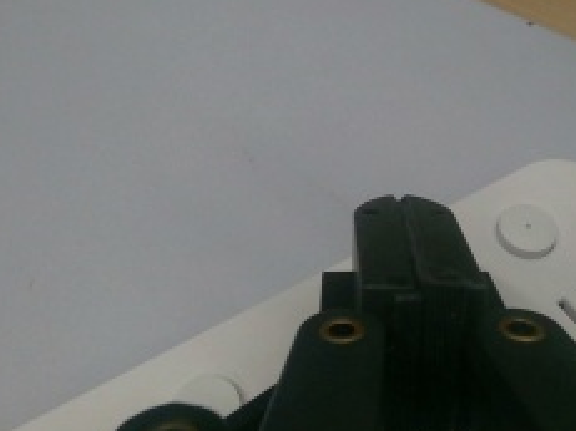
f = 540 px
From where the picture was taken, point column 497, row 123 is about 19.4 centimeters away.
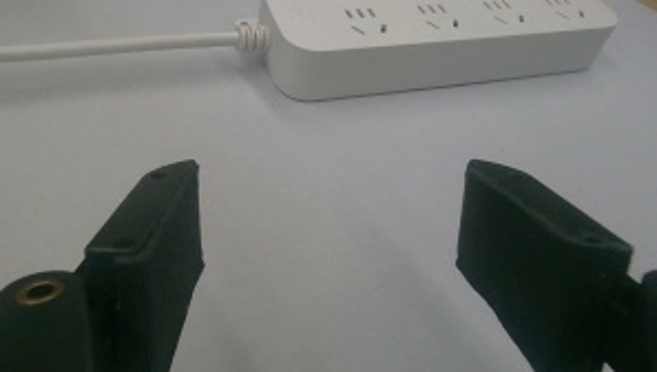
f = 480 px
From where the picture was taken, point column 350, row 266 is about 18.7 centimeters away.
